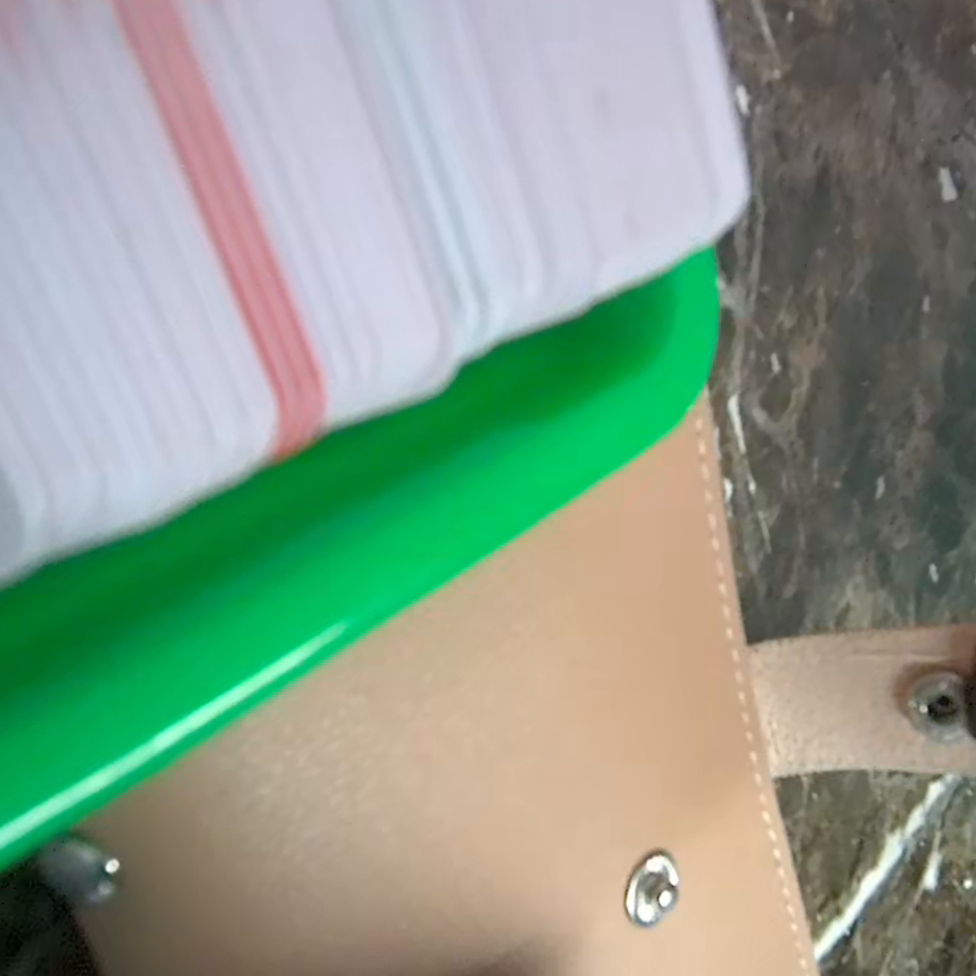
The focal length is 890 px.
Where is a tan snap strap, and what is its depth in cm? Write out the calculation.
Location: (851, 711)
Edge pixels: (868, 630), (884, 771)
Apparent span = √((884 − 868)² + (771 − 630)²) = 142 px
Real span ≈ 1.8 cm
Depth = focal length × real span / apparent span = 890 × 1.8 / 142 = 11.3 cm
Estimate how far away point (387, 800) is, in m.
0.081
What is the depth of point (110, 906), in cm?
7.1
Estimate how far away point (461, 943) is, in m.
0.087
